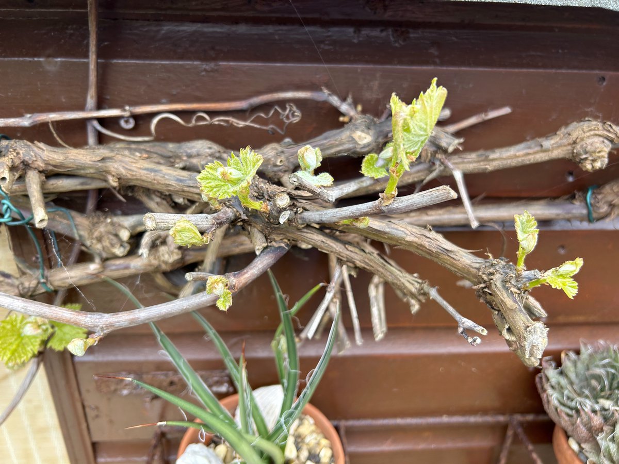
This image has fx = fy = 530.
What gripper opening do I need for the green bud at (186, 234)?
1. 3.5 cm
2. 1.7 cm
2.
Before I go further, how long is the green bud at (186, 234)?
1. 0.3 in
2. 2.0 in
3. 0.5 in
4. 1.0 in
4.
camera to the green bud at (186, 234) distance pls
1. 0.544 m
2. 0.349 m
2.
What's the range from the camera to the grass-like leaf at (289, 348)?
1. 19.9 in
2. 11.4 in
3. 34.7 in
1.
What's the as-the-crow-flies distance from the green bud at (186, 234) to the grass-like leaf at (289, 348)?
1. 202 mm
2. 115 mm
1.
